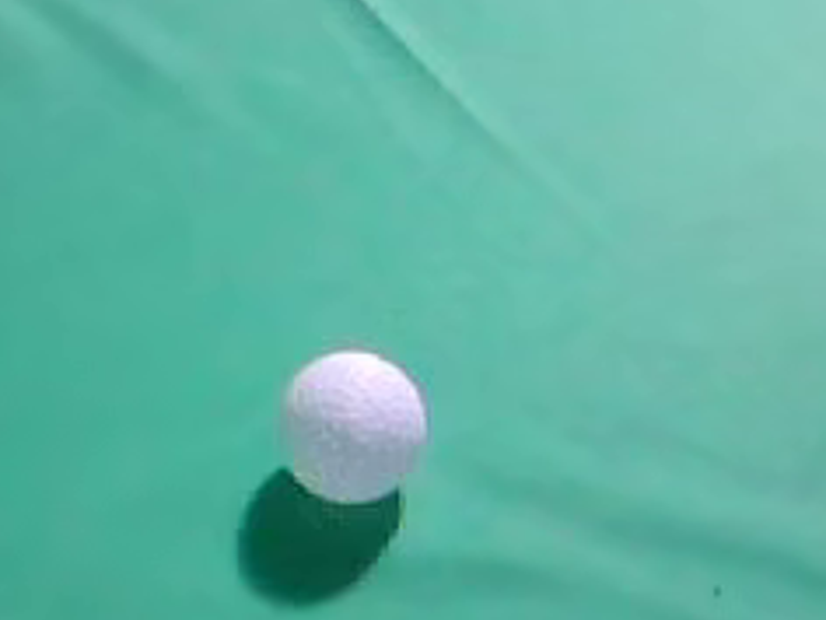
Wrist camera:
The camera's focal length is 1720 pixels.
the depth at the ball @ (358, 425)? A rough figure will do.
44 centimetres
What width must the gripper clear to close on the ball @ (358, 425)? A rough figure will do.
4 centimetres
